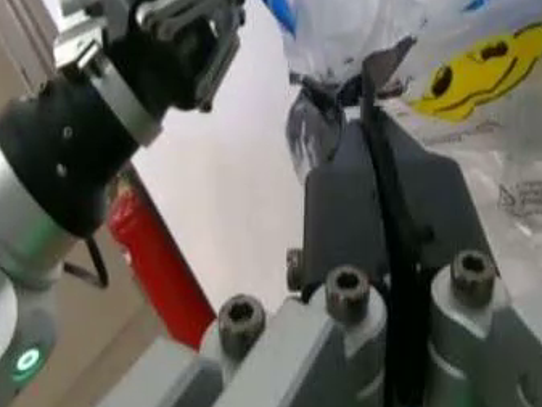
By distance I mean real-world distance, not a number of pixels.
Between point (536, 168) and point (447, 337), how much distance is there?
390mm

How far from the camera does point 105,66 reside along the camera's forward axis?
287 millimetres

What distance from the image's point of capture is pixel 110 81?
0.945ft

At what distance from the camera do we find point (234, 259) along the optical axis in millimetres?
893

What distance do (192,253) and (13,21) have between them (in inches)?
117.50

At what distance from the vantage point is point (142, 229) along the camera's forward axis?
3.345 feet

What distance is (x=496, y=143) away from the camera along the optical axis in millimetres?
441

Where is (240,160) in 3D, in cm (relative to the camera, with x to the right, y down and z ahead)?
(-4.4, -4.9, 76.9)

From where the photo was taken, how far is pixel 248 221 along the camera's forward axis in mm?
821

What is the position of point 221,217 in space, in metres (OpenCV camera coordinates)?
(-0.080, 0.016, 0.860)

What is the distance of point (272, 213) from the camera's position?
77.7 cm

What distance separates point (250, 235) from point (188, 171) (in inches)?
5.05

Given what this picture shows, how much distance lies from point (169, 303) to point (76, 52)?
770 millimetres

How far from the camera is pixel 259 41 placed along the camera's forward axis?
64.6 cm

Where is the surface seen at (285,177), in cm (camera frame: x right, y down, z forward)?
(2.1, -2.8, 72.6)

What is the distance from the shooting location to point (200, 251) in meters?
0.946
